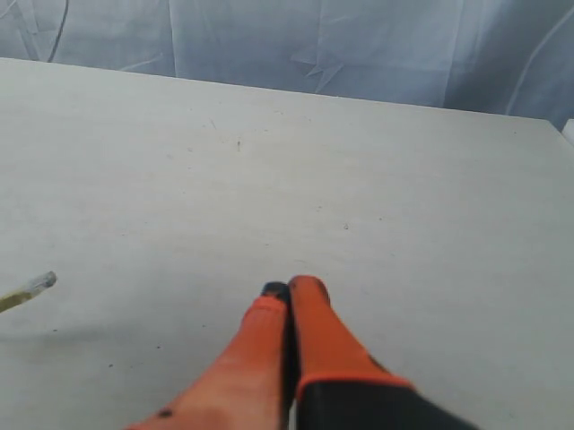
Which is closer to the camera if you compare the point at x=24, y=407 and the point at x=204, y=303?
the point at x=24, y=407
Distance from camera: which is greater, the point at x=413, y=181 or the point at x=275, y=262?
the point at x=413, y=181
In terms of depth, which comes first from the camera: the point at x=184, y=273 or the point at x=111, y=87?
the point at x=184, y=273
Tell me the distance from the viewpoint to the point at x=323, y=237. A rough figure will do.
40 cm
